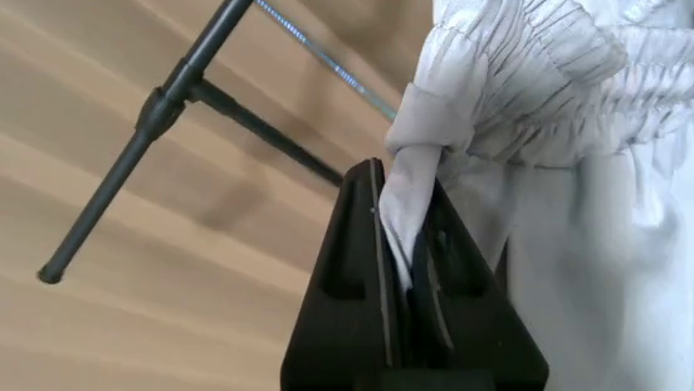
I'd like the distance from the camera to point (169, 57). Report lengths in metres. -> ~0.587 m
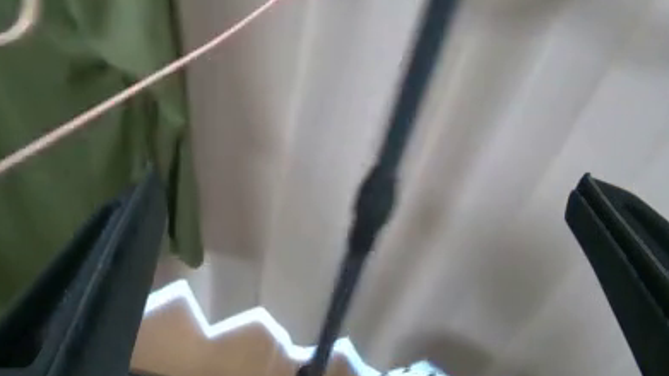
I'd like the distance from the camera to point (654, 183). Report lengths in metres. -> ~0.702 m
